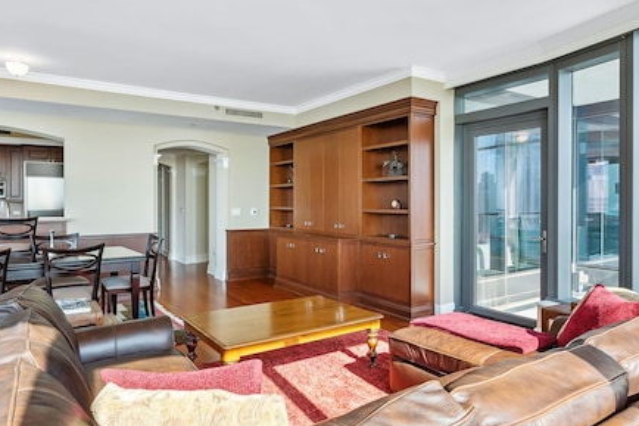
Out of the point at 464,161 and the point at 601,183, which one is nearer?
the point at 601,183

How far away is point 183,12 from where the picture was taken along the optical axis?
9.79ft

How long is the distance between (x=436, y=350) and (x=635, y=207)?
2.09 metres

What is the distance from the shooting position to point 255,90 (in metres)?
5.18

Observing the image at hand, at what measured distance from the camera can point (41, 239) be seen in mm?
3708

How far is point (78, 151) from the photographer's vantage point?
18.3 ft

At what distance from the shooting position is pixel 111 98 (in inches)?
185

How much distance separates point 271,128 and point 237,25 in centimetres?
314

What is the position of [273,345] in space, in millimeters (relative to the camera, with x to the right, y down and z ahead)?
(-297, 820, 2685)

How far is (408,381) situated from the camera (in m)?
2.55

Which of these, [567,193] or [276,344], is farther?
[567,193]

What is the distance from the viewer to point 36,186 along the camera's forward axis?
23.4ft

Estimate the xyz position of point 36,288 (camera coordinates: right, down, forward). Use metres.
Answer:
(-1.42, 0.38, 2.07)

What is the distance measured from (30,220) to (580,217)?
524 cm

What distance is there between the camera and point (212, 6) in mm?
2913

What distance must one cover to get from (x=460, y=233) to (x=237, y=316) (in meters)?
2.85

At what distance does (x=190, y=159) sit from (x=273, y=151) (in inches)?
89.1

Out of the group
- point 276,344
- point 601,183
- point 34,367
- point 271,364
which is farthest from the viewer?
point 601,183

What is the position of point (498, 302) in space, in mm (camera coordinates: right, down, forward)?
(1857, 938, 4724)

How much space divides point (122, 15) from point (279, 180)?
14.2 feet

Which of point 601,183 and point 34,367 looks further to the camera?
point 601,183

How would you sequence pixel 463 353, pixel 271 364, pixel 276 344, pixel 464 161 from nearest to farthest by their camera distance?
pixel 463 353
pixel 276 344
pixel 271 364
pixel 464 161

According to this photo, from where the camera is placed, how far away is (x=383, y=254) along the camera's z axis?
195 inches
